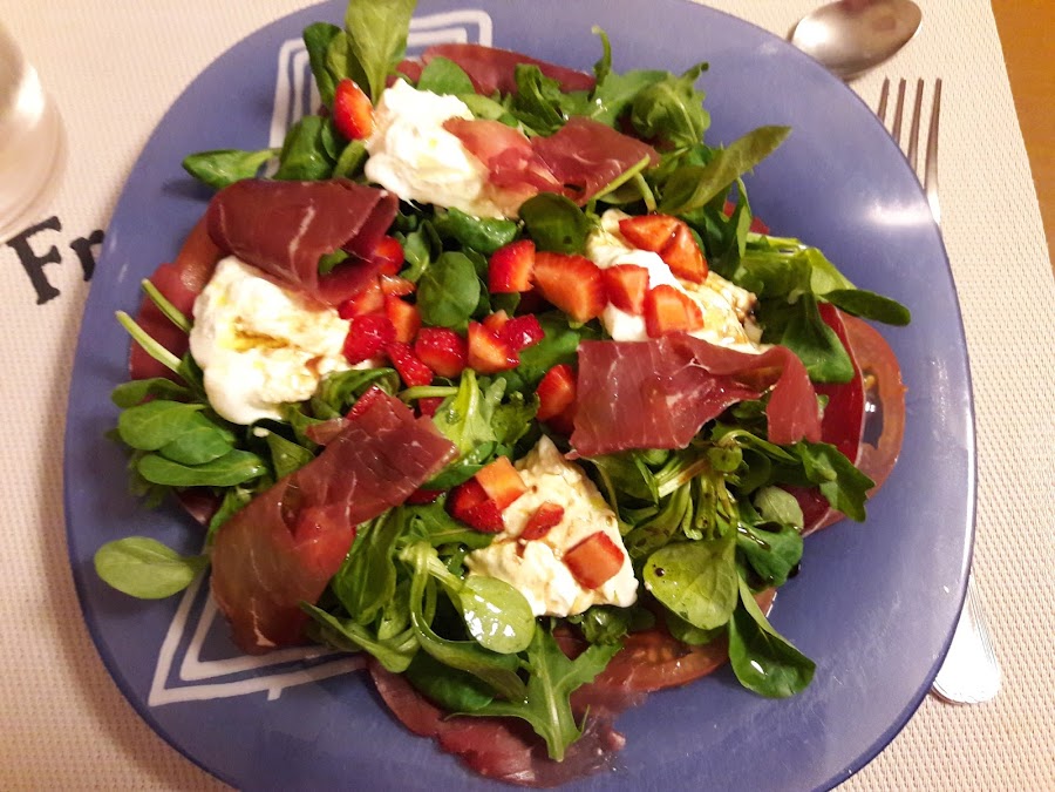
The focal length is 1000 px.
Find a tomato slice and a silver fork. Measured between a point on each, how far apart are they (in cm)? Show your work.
Tomato slice: at (662, 660), depth ≈ 30.7 cm
Silver fork: at (970, 636), depth ≈ 33.2 cm
Difference across the image ≈ 10.5 cm
Depth difference = 33.2 - 30.7 = 2.5 cm
Distance = √(difference across the image² + depth difference²) = √(10.5² + 2.5²) = 10.8 cm
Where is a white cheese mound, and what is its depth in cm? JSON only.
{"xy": [550, 549], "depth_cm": 29.0}
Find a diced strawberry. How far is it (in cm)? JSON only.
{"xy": [571, 284], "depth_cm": 29.7}
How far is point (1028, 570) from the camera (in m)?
0.338
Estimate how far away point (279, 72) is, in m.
0.349
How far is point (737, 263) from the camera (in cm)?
31.6
